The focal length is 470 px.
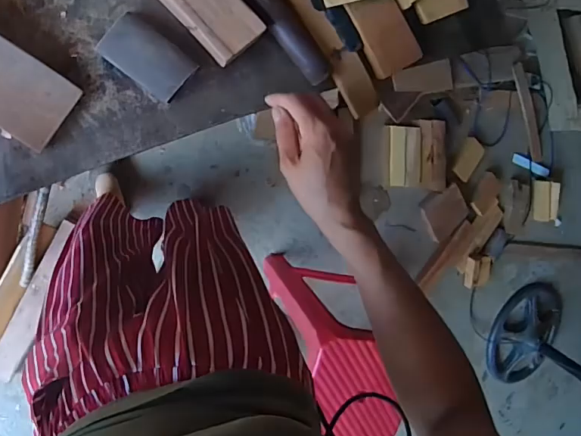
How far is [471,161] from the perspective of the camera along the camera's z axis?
1.393 m

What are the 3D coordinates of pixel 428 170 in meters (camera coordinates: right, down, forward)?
(0.418, -0.138, 1.338)

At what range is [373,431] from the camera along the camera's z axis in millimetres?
979

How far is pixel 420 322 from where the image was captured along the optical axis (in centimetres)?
39.1

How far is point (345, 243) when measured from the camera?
1.359 ft

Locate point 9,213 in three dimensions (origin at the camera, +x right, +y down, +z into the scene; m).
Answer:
(-0.723, -0.017, 1.052)

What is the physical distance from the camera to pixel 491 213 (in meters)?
1.479

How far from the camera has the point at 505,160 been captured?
1472 millimetres

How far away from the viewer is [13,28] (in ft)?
1.397

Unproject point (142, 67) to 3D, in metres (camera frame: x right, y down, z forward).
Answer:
(-0.149, -0.161, 0.456)

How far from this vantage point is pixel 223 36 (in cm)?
44.2

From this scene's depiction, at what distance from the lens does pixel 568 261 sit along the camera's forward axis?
5.688 ft
